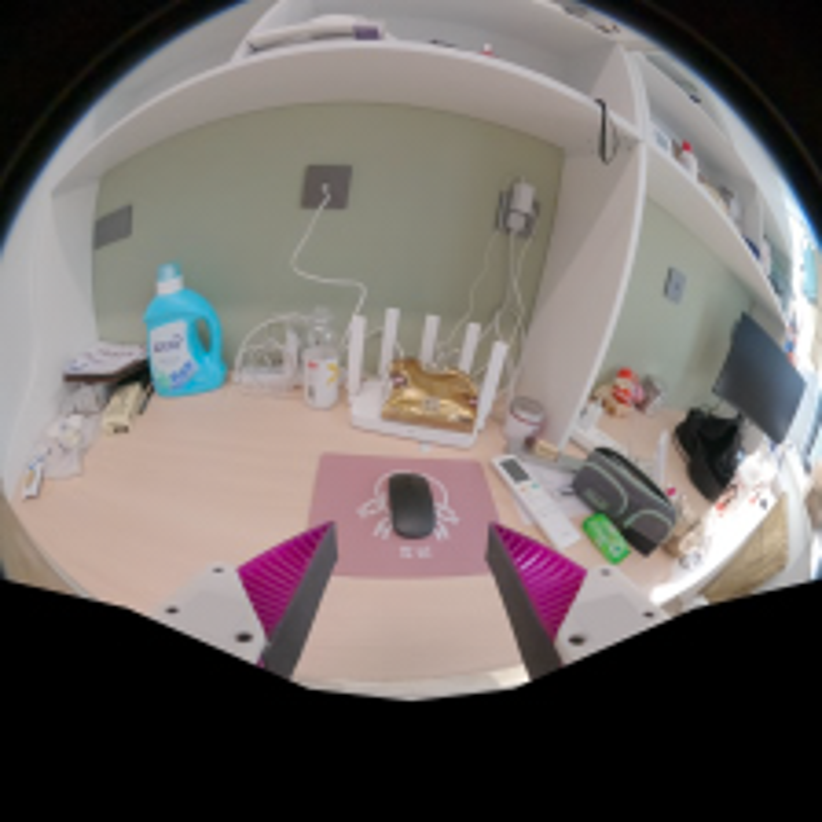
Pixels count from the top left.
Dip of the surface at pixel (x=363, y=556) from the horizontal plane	0 deg
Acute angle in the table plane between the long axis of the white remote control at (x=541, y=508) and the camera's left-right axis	63 deg
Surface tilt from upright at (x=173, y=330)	5 deg
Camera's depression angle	34 deg
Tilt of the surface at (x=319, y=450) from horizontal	0 deg
